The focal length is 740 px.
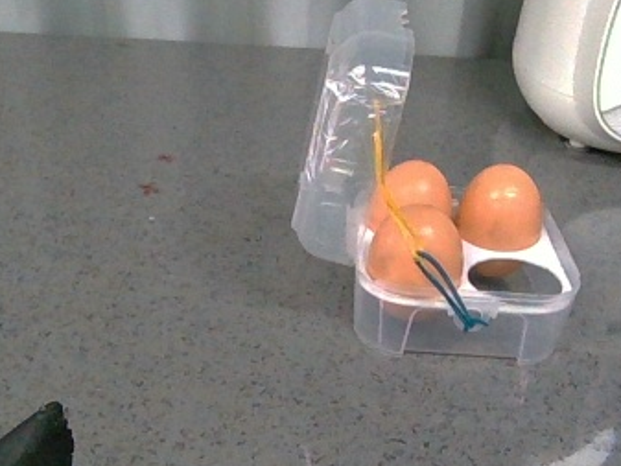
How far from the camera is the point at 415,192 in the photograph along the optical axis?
349 millimetres

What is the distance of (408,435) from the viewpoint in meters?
0.288

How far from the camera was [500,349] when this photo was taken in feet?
1.081

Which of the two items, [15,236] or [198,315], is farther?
[15,236]

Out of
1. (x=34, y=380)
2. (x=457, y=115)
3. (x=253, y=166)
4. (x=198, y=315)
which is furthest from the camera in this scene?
(x=457, y=115)

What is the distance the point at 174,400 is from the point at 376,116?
0.141 metres

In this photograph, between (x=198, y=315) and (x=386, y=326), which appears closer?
(x=386, y=326)

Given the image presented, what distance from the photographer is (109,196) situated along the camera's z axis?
45.4cm

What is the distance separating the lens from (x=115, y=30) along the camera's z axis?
76.7 centimetres

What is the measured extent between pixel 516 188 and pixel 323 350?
120mm

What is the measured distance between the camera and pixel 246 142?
53.9cm

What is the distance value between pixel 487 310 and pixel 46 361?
0.191m

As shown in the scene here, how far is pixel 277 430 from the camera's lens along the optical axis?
28.6 centimetres

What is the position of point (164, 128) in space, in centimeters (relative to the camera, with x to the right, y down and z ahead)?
(-10.9, -7.8, 55.6)

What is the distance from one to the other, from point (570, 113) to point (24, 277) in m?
0.384

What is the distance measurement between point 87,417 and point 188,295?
0.093 metres

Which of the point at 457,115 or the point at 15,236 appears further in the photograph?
the point at 457,115

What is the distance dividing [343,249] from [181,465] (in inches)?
4.86

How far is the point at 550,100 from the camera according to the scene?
1.796ft

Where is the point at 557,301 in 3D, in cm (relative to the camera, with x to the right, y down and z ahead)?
(10.7, 3.0, 31.7)

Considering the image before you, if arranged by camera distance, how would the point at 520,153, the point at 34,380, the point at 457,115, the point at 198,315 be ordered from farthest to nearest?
the point at 457,115 > the point at 520,153 > the point at 198,315 > the point at 34,380

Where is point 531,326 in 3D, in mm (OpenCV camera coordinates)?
(97, 41, 321)

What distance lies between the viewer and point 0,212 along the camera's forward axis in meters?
0.431
